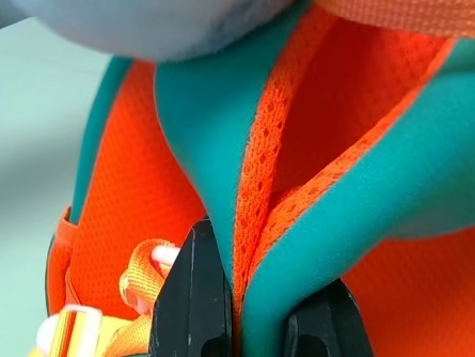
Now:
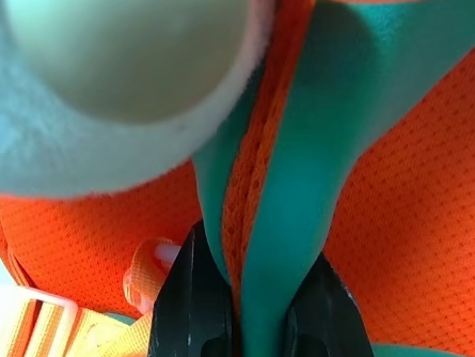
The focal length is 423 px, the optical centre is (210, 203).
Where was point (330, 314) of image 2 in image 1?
on the gripper
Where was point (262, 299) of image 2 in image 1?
moved
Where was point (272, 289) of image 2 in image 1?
moved
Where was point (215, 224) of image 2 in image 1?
on the gripper
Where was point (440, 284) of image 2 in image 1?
out of view
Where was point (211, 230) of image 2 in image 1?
on the gripper
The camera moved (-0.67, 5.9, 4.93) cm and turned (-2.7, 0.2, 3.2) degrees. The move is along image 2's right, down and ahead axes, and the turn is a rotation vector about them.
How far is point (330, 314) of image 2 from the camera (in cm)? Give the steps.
In image 1: it moves with the camera, so can't triangulate
Depth by eye: about 8.6 cm
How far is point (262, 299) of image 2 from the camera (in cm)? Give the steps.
In image 1: it moved, so can't triangulate
Depth by eye: about 8.7 cm
